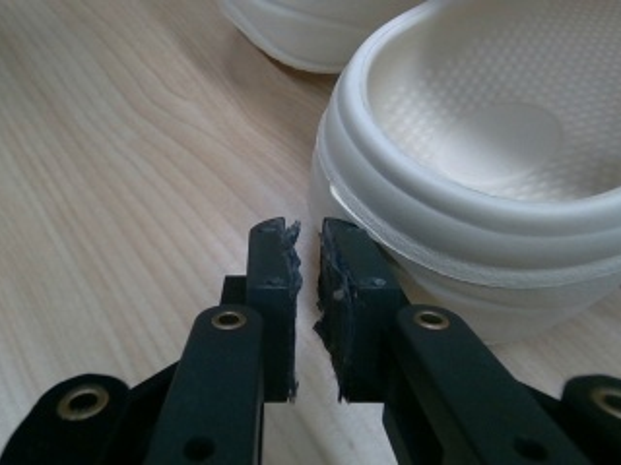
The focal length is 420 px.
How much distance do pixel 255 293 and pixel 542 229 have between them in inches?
2.27

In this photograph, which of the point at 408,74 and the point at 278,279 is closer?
the point at 278,279

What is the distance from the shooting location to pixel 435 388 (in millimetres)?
59

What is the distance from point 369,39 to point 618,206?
7.5 cm

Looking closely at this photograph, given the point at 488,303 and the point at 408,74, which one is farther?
the point at 408,74

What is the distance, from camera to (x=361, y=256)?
0.288ft

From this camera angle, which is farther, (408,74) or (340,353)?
(408,74)

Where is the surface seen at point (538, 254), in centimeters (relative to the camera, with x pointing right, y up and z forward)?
(4.6, -0.5, 9.0)

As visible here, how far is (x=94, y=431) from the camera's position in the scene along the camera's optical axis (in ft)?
0.17

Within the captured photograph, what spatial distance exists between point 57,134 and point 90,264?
0.07m

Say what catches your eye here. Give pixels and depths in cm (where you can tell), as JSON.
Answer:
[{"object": "counter", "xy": [35, 146], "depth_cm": 17.2}, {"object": "cream slipper", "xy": [501, 183]}]

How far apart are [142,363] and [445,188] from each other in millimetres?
105

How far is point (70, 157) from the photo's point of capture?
0.17 meters

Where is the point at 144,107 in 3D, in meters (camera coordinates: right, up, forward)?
(-0.075, 0.057, 0.184)

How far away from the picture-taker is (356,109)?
9.8 centimetres

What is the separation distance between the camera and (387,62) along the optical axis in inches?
4.97

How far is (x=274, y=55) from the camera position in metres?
0.18

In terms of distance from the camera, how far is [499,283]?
0.307 feet
